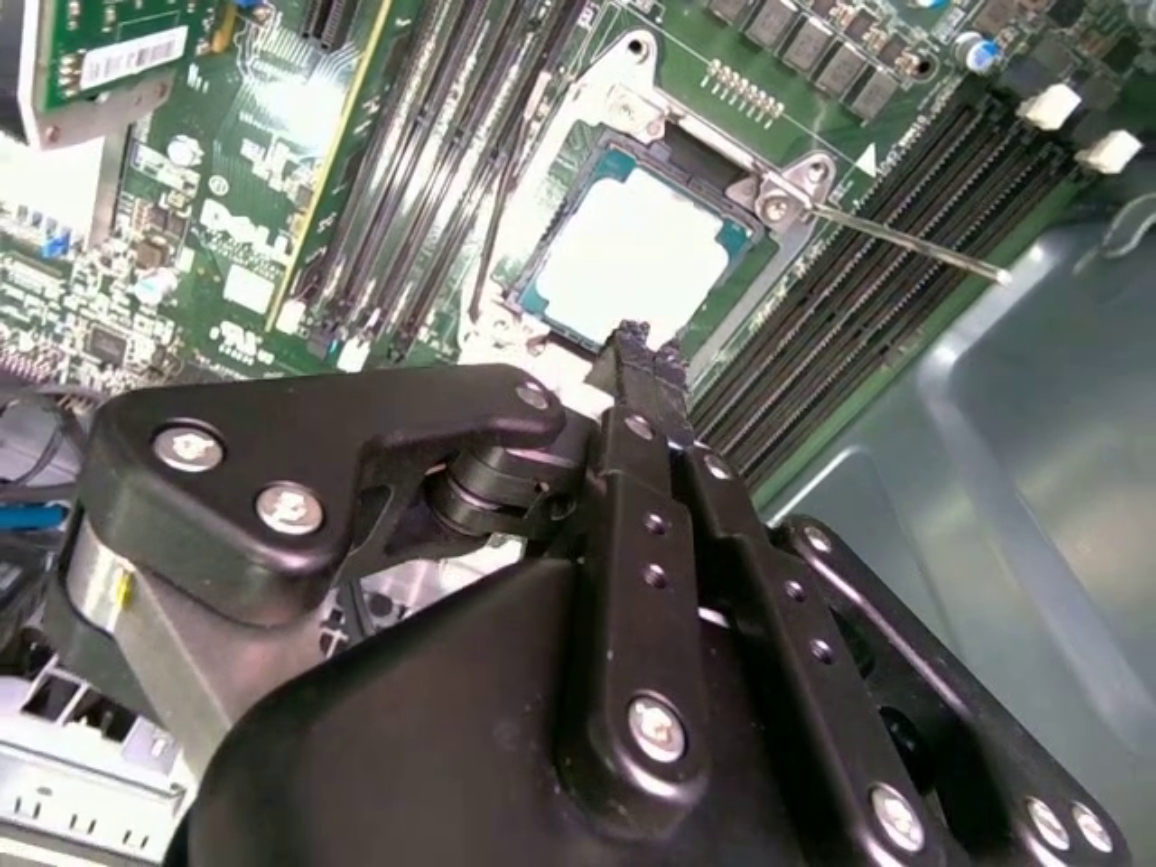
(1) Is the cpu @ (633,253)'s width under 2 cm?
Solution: nope
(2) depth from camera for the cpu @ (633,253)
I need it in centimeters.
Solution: It's roughly 19.5 cm from the lens.
